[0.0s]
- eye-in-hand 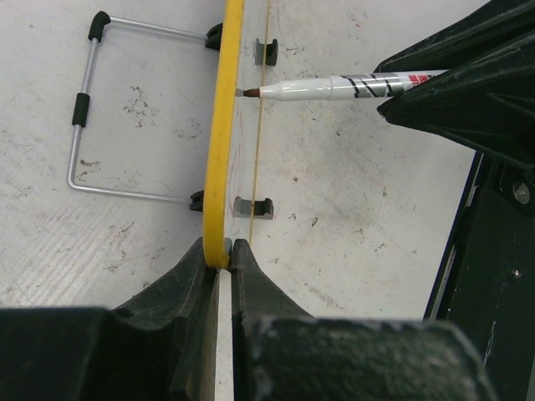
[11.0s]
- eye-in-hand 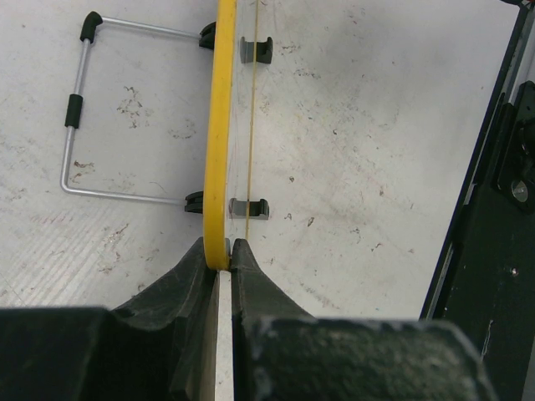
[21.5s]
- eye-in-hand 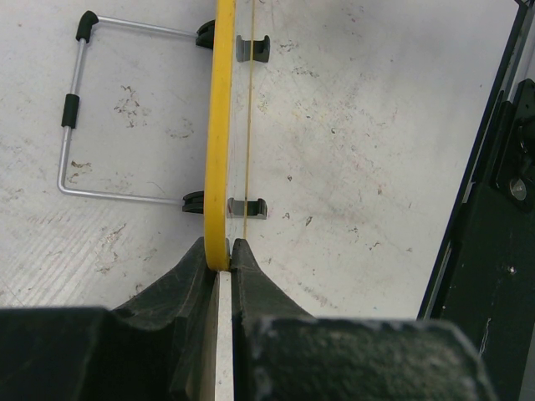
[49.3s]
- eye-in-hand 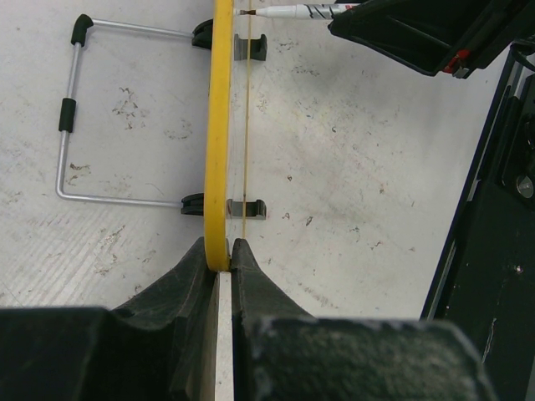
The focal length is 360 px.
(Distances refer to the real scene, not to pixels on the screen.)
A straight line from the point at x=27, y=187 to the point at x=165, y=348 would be 10.6 inches long.
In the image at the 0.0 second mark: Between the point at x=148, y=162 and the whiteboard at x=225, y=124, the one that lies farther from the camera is the point at x=148, y=162.
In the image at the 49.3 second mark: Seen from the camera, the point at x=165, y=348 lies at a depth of 1.9 inches.
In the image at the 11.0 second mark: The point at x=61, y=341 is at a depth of 1.2 inches.
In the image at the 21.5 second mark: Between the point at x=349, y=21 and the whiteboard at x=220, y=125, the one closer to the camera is the whiteboard at x=220, y=125.
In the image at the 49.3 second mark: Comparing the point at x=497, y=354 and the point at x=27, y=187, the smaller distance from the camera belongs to the point at x=27, y=187.
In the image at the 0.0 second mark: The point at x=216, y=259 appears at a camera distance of 4.2 inches.
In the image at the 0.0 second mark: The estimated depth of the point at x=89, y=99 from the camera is 11.1 inches.
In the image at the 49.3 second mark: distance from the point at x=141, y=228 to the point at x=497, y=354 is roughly 15.8 inches
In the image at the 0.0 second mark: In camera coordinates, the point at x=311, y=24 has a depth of 16.1 inches.
